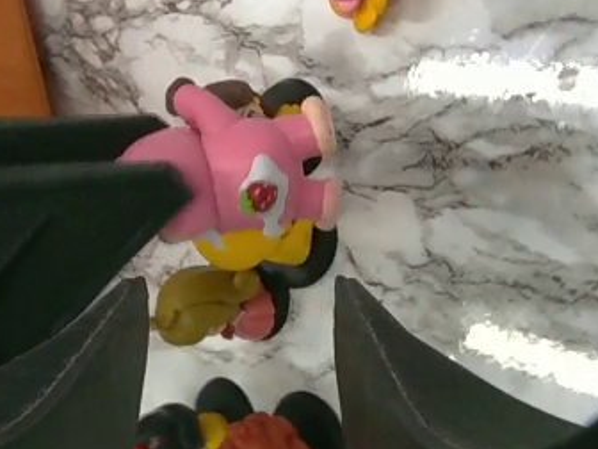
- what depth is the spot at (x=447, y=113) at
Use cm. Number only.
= 27.0
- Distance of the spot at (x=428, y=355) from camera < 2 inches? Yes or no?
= no
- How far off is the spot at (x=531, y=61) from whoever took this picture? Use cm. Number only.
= 24.6
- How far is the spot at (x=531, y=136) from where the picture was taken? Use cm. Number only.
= 24.8
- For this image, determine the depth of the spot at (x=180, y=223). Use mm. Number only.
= 186
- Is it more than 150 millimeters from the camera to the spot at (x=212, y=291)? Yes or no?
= yes
